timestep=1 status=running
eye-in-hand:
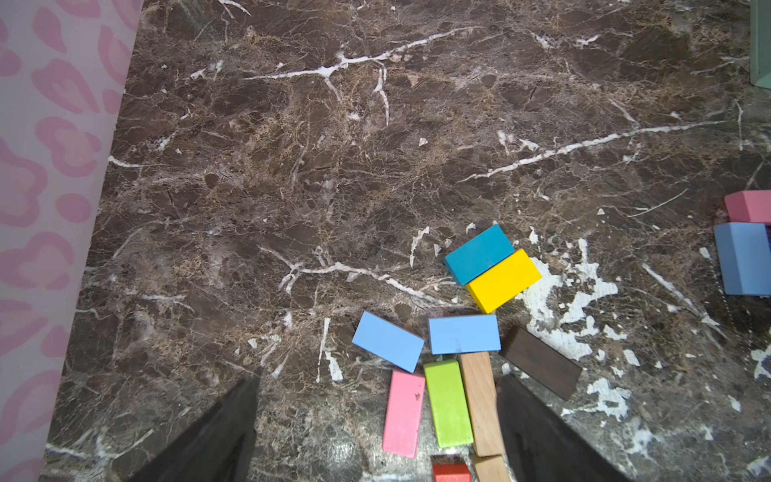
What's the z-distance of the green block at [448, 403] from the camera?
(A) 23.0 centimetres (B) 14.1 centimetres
(A) 23.0 centimetres
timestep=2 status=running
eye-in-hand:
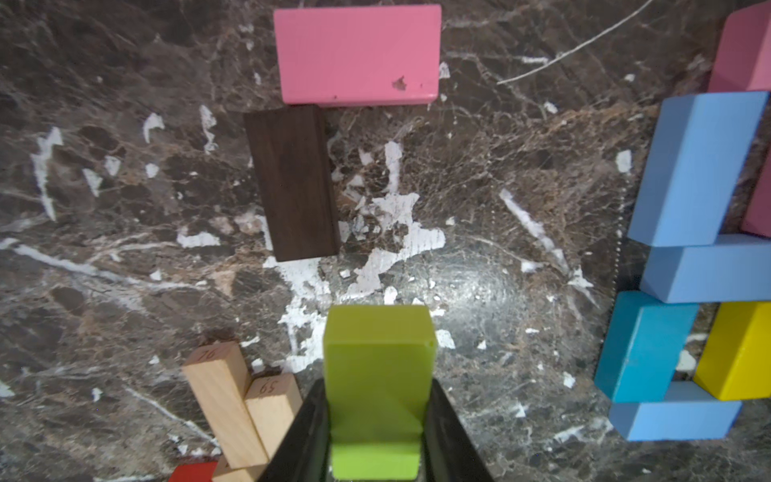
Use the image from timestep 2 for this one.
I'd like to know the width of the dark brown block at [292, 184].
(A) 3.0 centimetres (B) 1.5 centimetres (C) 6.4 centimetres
(A) 3.0 centimetres
